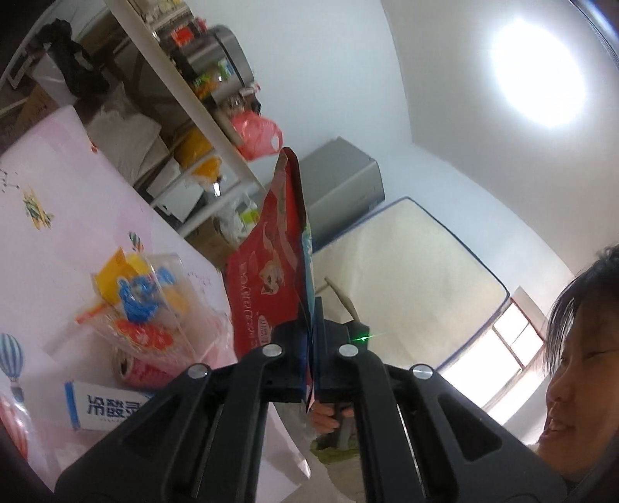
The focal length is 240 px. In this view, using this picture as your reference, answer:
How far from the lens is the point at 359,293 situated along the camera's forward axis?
6.129 feet

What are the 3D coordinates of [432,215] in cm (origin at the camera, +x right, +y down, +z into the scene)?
(118.4, -31.4, 210.7)

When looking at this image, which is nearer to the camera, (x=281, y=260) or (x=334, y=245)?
(x=281, y=260)

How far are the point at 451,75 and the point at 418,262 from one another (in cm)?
202.5

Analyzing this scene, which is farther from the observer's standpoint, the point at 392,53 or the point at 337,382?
the point at 392,53

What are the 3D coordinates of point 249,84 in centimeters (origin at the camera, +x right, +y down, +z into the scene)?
(-21.8, -57.4, 67.1)

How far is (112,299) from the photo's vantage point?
8.41 inches

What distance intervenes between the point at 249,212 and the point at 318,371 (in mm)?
2104

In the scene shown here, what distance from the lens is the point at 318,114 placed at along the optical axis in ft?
6.926

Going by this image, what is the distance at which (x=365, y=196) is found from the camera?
2217mm

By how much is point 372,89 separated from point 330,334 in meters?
2.835

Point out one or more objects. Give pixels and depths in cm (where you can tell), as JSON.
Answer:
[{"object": "counter", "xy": [58, 193]}, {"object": "red snack bag", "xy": [270, 266], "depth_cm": 13.2}]

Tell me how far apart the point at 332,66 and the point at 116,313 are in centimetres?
248.2

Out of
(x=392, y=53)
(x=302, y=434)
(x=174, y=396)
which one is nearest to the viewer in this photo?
(x=174, y=396)

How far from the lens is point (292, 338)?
0.092 metres

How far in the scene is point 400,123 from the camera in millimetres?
2656

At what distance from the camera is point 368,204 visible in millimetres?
2322

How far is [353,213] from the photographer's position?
2.290m
